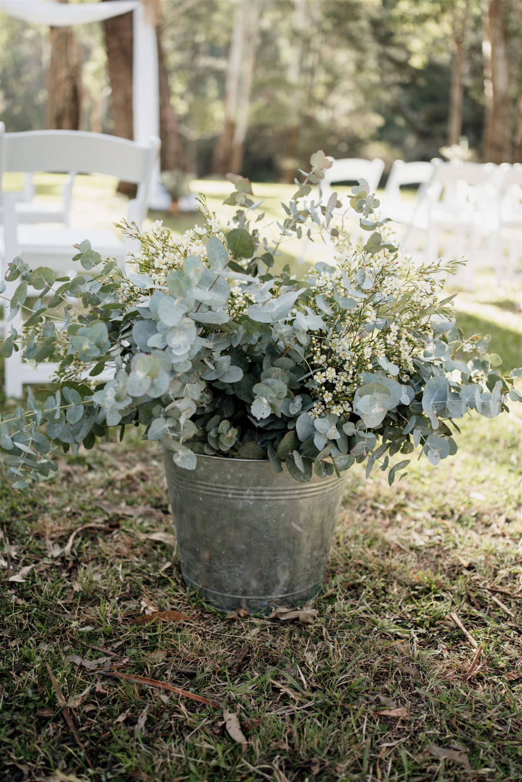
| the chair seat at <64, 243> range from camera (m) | 3.57 |
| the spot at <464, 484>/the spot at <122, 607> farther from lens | spot at <464, 484> |
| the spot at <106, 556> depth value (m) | 2.74 |
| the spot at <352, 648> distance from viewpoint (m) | 2.53 |
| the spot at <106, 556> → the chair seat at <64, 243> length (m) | 1.28 |
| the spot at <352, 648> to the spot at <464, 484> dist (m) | 0.76 |
